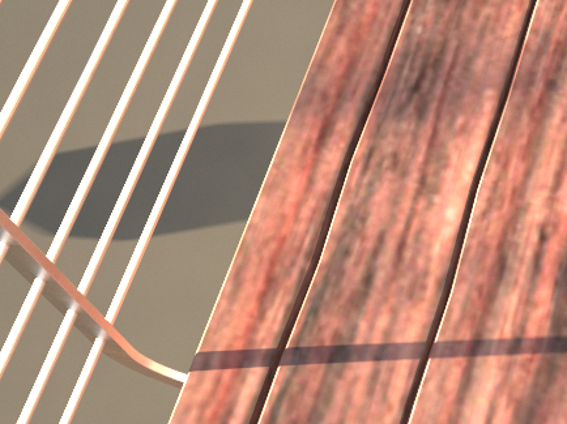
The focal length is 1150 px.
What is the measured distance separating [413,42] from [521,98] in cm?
17

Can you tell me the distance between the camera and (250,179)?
11.2 metres

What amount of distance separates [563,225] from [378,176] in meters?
0.23

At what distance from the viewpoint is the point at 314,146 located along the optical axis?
1.45 metres

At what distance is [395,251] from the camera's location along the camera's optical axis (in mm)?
1368

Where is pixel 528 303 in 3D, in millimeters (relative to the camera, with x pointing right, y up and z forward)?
(279, -106, 1306)

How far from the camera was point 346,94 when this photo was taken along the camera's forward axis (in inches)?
58.0

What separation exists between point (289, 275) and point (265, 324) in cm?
6

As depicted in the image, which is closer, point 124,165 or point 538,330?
point 538,330

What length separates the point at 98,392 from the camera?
10.7m

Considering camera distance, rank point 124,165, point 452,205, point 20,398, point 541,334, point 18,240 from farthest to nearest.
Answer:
1. point 124,165
2. point 20,398
3. point 452,205
4. point 541,334
5. point 18,240

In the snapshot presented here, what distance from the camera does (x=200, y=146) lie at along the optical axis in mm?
11434

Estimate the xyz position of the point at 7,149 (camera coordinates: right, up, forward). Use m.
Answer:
(-2.60, 0.61, 11.86)

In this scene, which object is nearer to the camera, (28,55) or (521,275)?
(521,275)

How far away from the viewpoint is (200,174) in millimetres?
11321

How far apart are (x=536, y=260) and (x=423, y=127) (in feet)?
0.75

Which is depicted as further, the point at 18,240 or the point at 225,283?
the point at 225,283

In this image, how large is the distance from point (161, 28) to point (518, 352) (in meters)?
0.52

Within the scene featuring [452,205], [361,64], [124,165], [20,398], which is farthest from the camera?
[124,165]

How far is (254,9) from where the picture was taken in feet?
39.1

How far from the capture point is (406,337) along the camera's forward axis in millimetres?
1318

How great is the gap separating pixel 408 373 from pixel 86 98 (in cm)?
1087

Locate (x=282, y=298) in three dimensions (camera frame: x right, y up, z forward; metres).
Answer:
(0.00, -0.10, 1.37)
